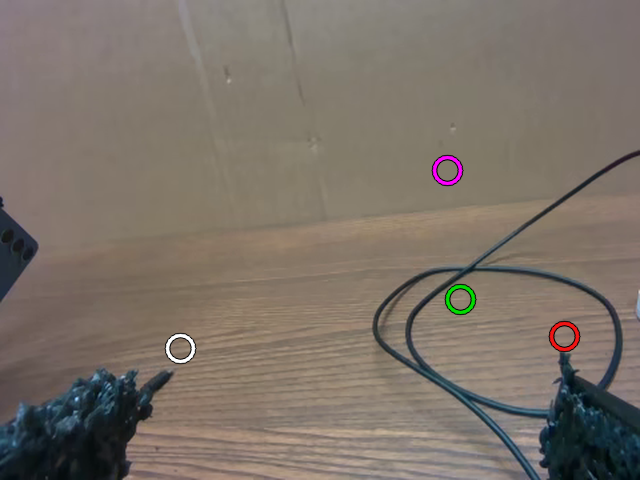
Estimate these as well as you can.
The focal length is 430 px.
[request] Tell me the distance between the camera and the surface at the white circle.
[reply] 0.444 m
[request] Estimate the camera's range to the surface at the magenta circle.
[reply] 0.590 m
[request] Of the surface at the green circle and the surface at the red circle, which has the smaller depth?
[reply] the surface at the red circle
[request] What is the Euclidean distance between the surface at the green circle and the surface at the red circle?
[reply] 0.101 m
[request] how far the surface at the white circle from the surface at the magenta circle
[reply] 0.405 m
